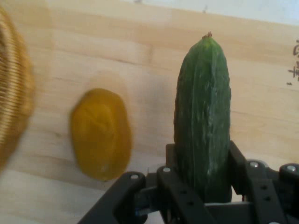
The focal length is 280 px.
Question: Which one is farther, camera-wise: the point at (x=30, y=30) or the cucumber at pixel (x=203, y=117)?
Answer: the point at (x=30, y=30)

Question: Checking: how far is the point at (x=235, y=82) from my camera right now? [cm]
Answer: about 24.3 cm

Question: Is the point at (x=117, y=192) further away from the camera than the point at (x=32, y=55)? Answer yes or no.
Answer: no

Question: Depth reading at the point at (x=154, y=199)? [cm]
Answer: about 13.3 cm

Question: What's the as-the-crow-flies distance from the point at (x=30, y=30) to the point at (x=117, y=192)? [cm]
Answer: about 21.2 cm

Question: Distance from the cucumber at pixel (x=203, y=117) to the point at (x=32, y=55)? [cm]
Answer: about 19.4 cm

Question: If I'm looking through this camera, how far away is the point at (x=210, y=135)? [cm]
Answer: about 14.4 cm

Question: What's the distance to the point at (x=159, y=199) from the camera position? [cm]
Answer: about 13.4 cm

